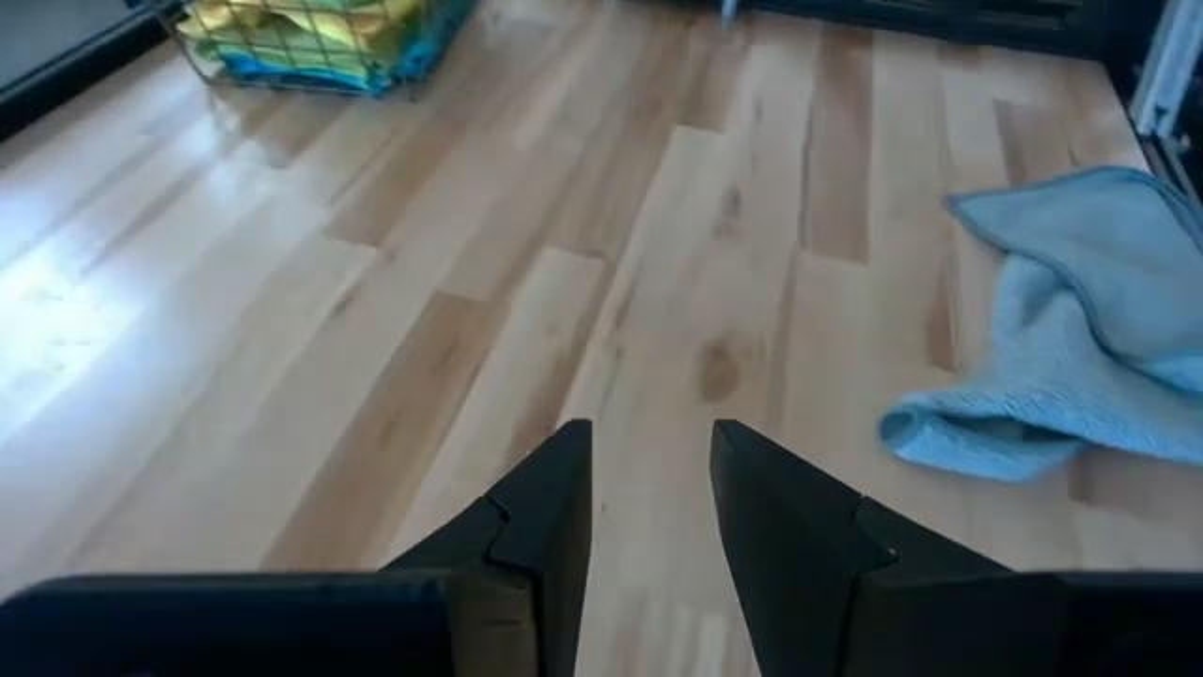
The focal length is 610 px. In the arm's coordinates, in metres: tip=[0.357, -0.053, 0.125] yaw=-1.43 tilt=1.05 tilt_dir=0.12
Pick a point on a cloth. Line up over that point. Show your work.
Cloth: at (1087, 378)
Going straight down, the gripper lands at: (621, 648)
Offset right in the image ≈ 0.202 m
Offset up in the image ≈ 0.102 m
Image right, in the arm's axes = (cos(yaw), sin(yaw)) = (cos(-1.43), sin(-1.43)) = (0.140, -0.990)
Image up, in the arm's axes = (-sin(yaw), cos(yaw)) = (0.990, 0.140)
Move = offset right × image right + offset up × image up = 0.202 × (0.140, -0.990) + 0.102 × (0.990, 0.140) = (0.129, -0.186) m
Target = tip + move = (0.357, -0.053) + (0.129, -0.186) = (0.486, -0.239) m
Distance to move = √(0.129² + (-0.186)²) = 0.226 m
Already lined up (within 0.02 m)? 0.226 ≥ 0.02, so no
